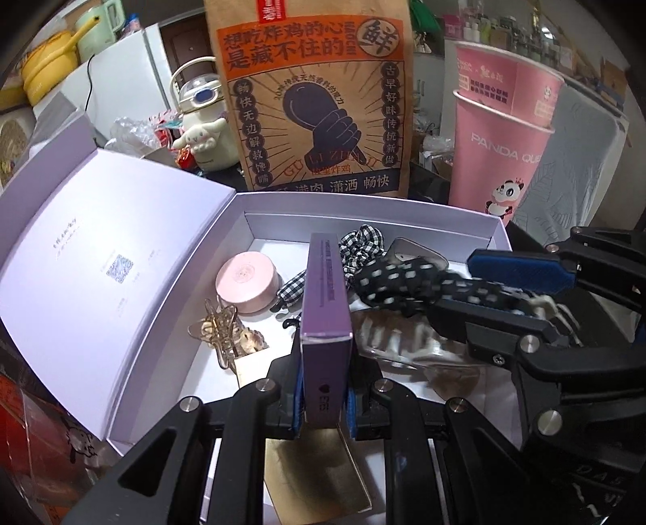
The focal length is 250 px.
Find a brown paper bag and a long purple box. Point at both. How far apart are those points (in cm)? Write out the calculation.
Brown paper bag: pixel (317, 79), depth ≈ 14.5 cm
Long purple box: pixel (326, 327), depth ≈ 6.9 cm
Difference in the image plane ≈ 16.2 cm
Depth difference = 14.5 − 6.9 = 7.6 cm
Distance = √(difference in the image plane² + depth difference²) = √(16.2² + 7.6²) = 17.9 cm
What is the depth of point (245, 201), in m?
0.208
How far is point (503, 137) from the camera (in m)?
0.113
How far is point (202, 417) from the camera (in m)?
0.062
